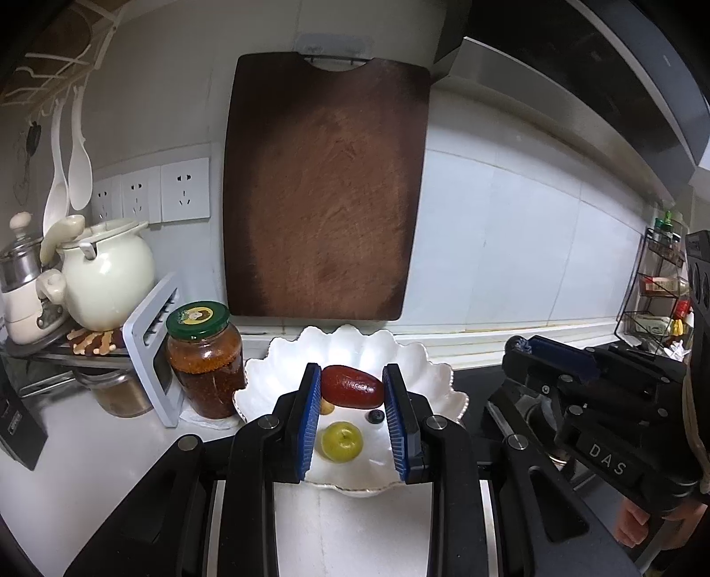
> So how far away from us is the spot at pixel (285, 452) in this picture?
Its depth is about 6.8 centimetres.
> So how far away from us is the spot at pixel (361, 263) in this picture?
Its depth is about 37.7 centimetres.
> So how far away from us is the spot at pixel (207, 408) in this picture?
Its depth is about 30.0 centimetres.
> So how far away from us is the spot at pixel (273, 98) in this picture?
Its depth is about 26.5 centimetres.
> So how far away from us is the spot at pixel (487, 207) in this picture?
Its depth is about 39.1 centimetres.
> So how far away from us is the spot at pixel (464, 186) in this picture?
Its depth is about 37.3 centimetres.
